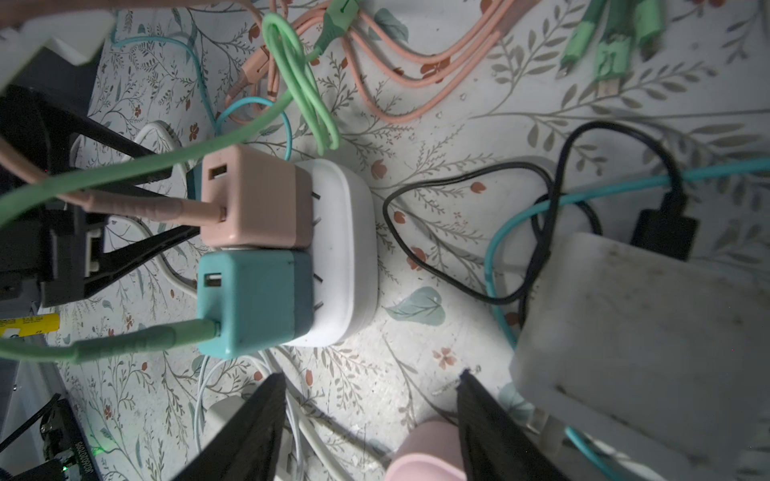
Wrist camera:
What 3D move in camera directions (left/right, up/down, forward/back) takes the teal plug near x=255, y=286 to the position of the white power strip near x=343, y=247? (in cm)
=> right 3.4 cm, up 1.4 cm, forward 2.5 cm
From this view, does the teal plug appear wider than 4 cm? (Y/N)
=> Y
